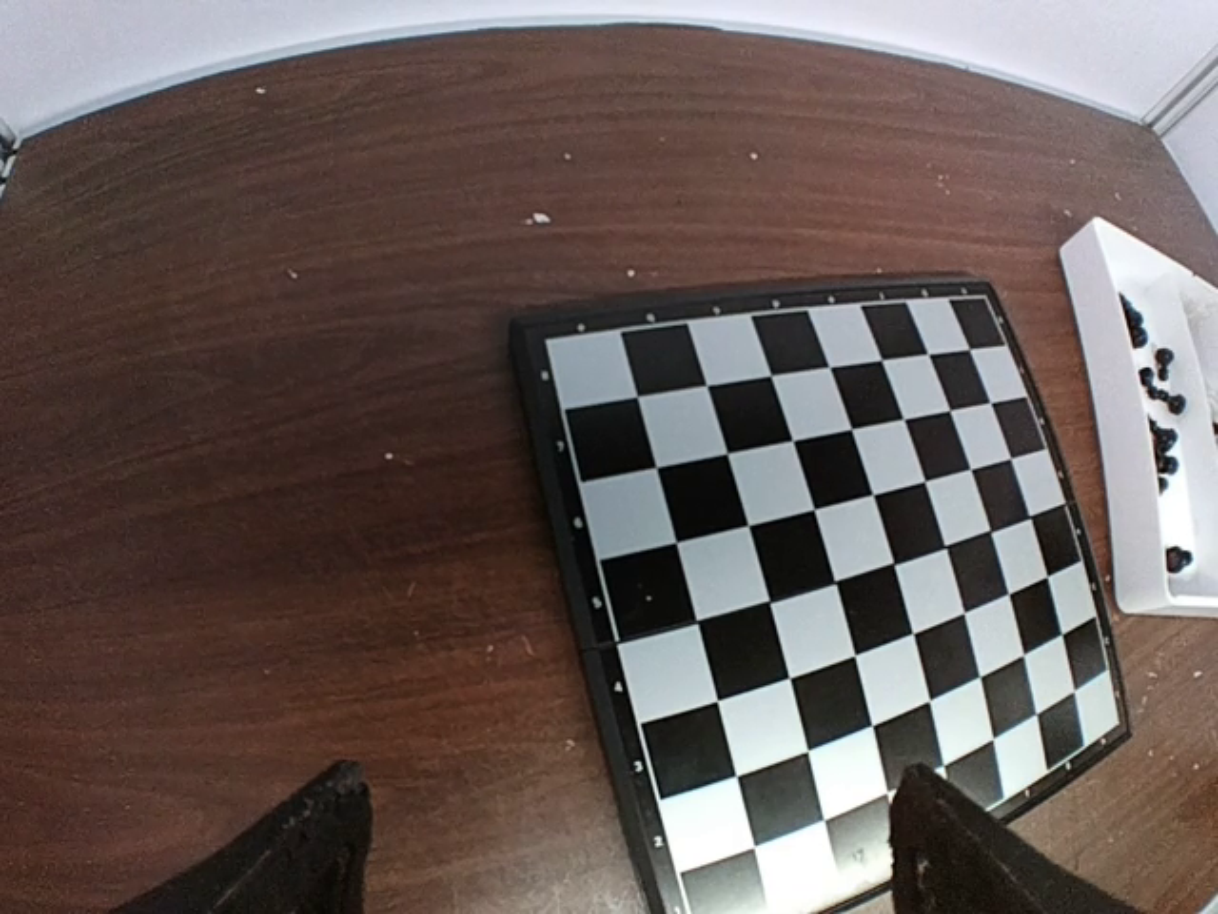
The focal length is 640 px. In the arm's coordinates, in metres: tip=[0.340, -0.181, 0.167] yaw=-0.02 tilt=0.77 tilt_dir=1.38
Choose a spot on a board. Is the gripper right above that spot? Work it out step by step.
Board: at (826, 562)
Where the gripper would land: (568, 737)
Offset right in the picture ≈ 0.106 m
Offset up in the picture ≈ 0.071 m
Picture right, in the arm's axes = (cos(yaw), sin(yaw)) = (cos(-0.02), sin(-0.02)) = (1.000, -0.020)
Picture up, in the arm's axes = (-sin(yaw), cos(yaw)) = (0.020, 1.000)
Move = offset right × picture right + offset up × picture up = 0.106 × (1.000, -0.020) + 0.071 × (0.020, 1.000) = (0.107, 0.069) m
Target = tip + move = (0.340, -0.181) + (0.107, 0.069) = (0.447, -0.112) m
Distance to move = √(0.107² + 0.069²) = 0.127 m
Lined up (within 0.02 m)? 0.127 ≥ 0.02, so no
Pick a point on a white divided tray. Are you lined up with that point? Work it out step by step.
White divided tray: at (1156, 518)
Where the gripper would land: (568, 737)
Offset right in the picture ≈ 0.318 m
Offset up in the picture ≈ 0.090 m
Picture right, in the arm's axes = (cos(yaw), sin(yaw)) = (cos(-0.02), sin(-0.02)) = (1.000, -0.020)
Picture up, in the arm's axes = (-sin(yaw), cos(yaw)) = (0.020, 1.000)
Move = offset right × picture right + offset up × picture up = 0.318 × (1.000, -0.020) + 0.090 × (0.020, 1.000) = (0.320, 0.084) m
Target = tip + move = (0.340, -0.181) + (0.320, 0.084) = (0.660, -0.097) m
Distance to move = √(0.320² + 0.084²) = 0.331 m
Lined up (within 0.02 m)? 0.331 ≥ 0.02, so no
